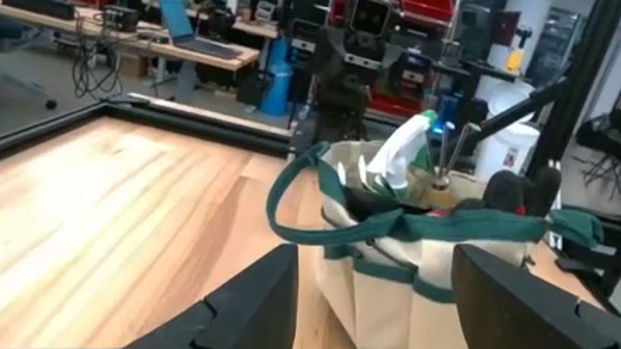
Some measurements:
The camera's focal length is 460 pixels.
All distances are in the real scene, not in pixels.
As the crow flies, the spot at (x=508, y=74) to the spot at (x=181, y=55) is 2.9 meters.
The spot at (x=46, y=76) is at a depth of 3.6 meters.
Seen from the camera, the spot at (x=181, y=55) lies at a depth of 2.0 meters.
The spot at (x=429, y=18) sits 4.4 meters from the camera.
In camera coordinates, the spot at (x=508, y=74) has a depth of 3.8 meters.
The spot at (x=267, y=11) sits 4.3 meters from the camera.
The camera sees the spot at (x=492, y=48) at a depth of 4.1 meters.
